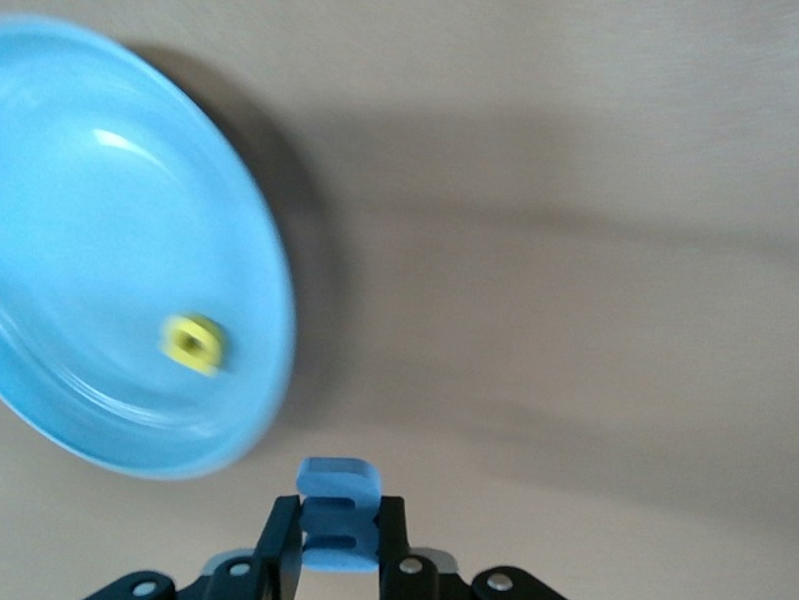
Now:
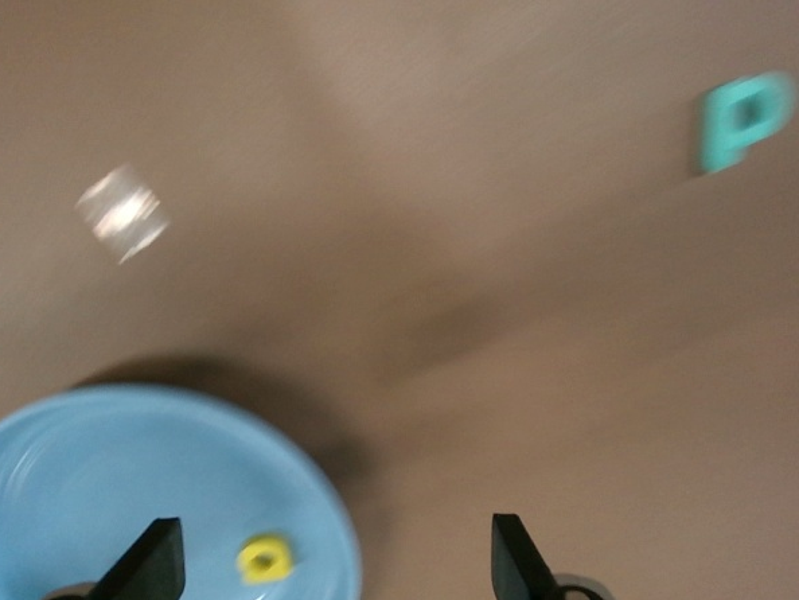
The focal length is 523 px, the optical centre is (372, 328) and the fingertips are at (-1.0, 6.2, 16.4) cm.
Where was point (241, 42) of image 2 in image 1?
out of view
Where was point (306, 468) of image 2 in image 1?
[281, 285]
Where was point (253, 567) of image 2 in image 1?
[178, 341]
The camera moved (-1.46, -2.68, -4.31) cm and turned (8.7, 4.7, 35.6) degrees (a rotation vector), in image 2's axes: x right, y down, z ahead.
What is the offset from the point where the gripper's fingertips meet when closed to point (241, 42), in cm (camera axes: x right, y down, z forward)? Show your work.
Same point in image 1: out of view, so can't triangulate
Depth by eye ≈ 19.6 cm
Right of the camera = (x - centre x) * depth / focal length = (241 - 372) * 19.6 / 523 = -4.9 cm
Down from the camera = (y - centre y) * depth / focal length = (42 - 328) * 19.6 / 523 = -10.7 cm
Offset = (right, down, depth) - fingertips = (-4.9, -10.7, 19.6) - (-1.0, 6.2, 16.4) = (-3.9, -16.9, 3.2) cm
Between the fingers? no
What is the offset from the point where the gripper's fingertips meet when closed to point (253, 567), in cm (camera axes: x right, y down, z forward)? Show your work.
Same point in image 1: (178, 341)
Lens distortion: small
With the camera's turn undone = (178, 341) rotated by (-8.7, -4.7, -35.6) degrees = (195, 550)
Disparity in x = 195 - 253 = -58 px
Pixels from centre = 195 - 372 = -177 px
Depth = (focal length * move right - pixels from centre * move ahead) / disparity = (523 * (-1.46) - (-177) * (-4.31)) / (-58) = (-763.58 - 762.87) / (-58) = -1526.45 / (-58) = 26.3 cm
Right of the camera = (x - centre x) * depth / focal length = (253 - 372) * 26.3 / 523 = -6.0 cm
Down from the camera = (y - centre y) * depth / focal length = (567 - 328) * 26.3 / 523 = 12.0 cm
Offset = (right, down, depth) - fingertips = (-6.0, 12.0, 26.3) - (-1.0, 6.2, 16.4) = (-5.0, 5.8, 9.9) cm
Between the fingers? no
